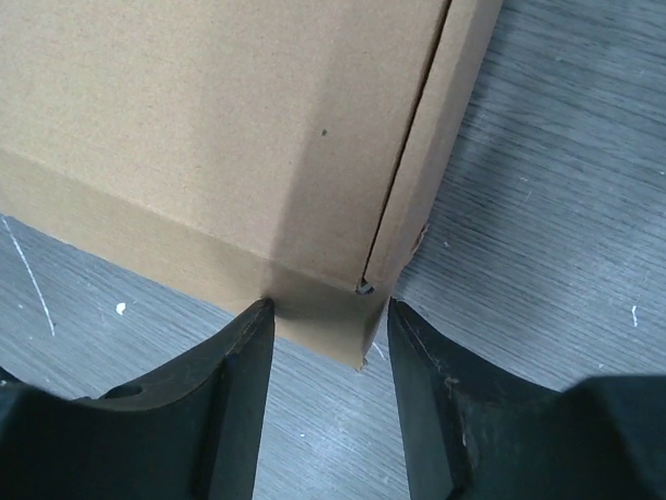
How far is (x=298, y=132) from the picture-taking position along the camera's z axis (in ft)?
0.38

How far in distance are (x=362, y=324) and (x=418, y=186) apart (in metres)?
0.04

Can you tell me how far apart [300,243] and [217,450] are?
2.39 inches

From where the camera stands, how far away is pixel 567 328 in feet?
0.50

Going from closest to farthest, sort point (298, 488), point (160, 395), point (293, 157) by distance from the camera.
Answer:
point (160, 395) → point (293, 157) → point (298, 488)

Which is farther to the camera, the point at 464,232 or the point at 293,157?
the point at 464,232

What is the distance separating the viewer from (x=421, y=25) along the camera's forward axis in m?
0.10

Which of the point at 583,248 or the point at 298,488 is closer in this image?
the point at 583,248

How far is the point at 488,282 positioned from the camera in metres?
0.16

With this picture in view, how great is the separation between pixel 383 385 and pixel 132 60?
0.16 meters

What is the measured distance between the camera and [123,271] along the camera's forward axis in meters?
0.23

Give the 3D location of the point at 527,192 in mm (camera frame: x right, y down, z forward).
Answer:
(66, -20, 145)

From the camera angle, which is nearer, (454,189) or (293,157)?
(293,157)

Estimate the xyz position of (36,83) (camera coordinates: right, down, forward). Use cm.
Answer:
(-9.5, -5.3, 13.7)

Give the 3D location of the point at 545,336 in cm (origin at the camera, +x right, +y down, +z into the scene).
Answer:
(7.9, 3.2, 15.7)

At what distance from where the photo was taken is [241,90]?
0.382 feet

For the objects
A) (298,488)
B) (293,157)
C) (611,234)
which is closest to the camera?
(293,157)

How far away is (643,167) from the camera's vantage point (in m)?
0.13

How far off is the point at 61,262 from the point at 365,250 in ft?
0.70

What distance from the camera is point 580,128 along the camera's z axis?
13.4 cm

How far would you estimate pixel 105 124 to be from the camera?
133 millimetres

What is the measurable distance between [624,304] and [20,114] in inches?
8.40

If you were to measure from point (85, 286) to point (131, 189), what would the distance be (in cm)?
14.3
